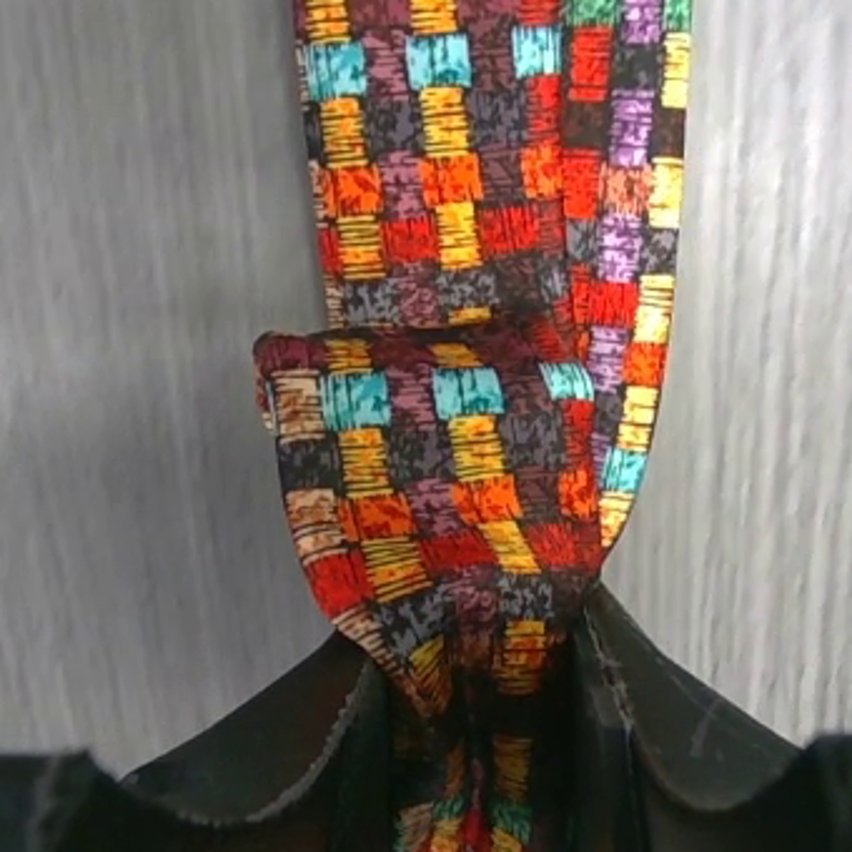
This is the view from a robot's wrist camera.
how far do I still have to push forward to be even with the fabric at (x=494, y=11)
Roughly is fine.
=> Looks like 4 centimeters.
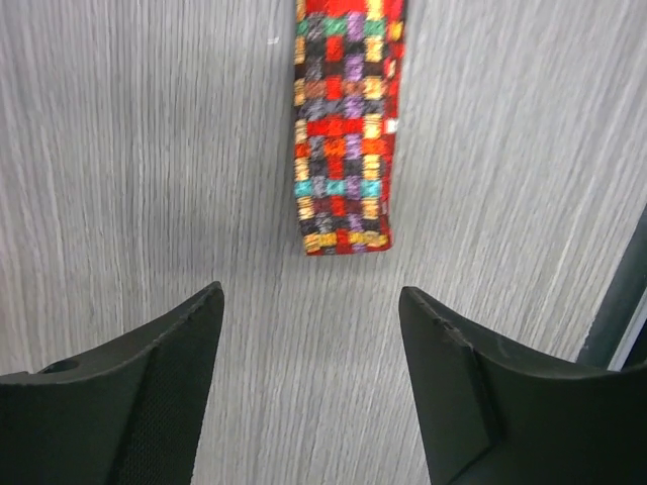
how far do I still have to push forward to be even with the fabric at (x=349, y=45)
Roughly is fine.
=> Looks like 6 centimeters.
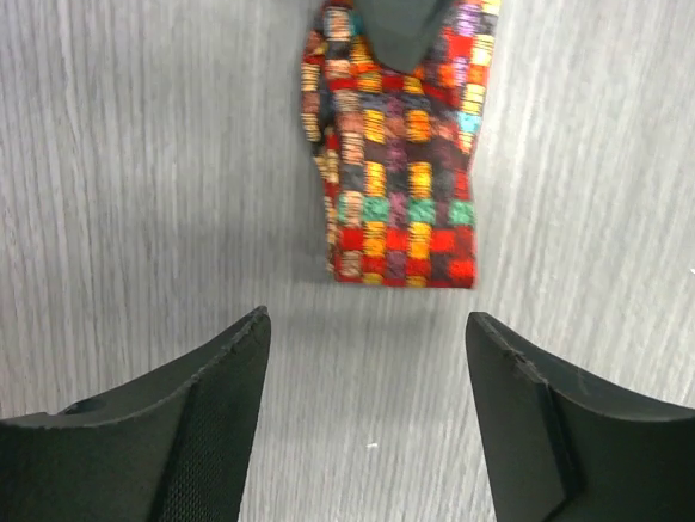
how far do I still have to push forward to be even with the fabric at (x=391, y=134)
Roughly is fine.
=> Looks like 3 centimeters.
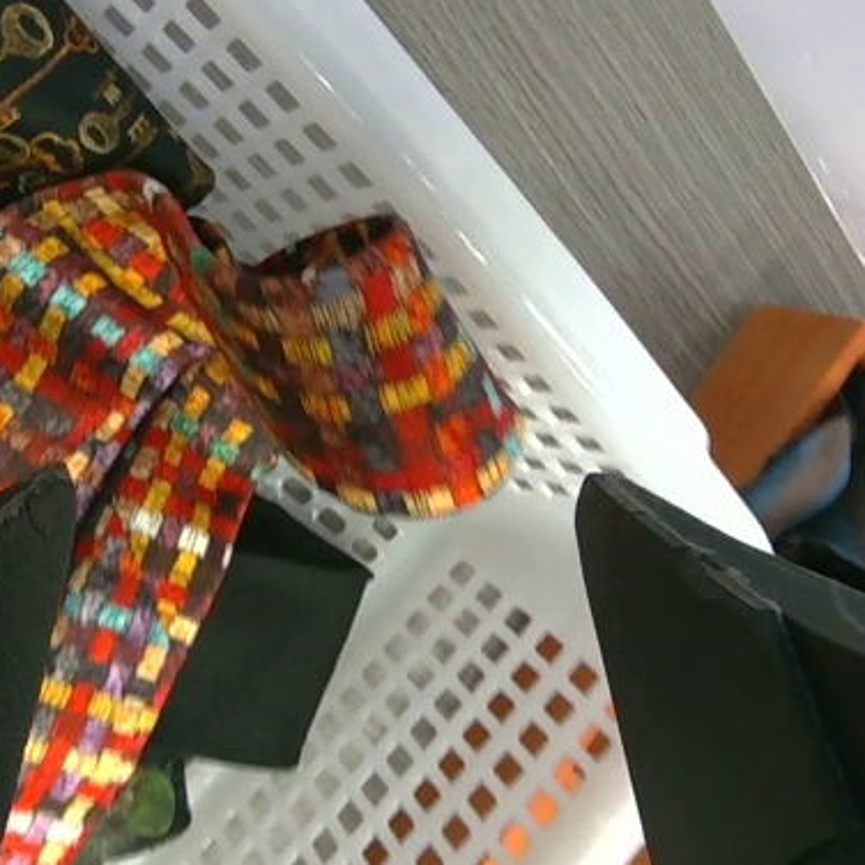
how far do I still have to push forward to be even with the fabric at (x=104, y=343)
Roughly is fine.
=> Looks like 7 centimeters.
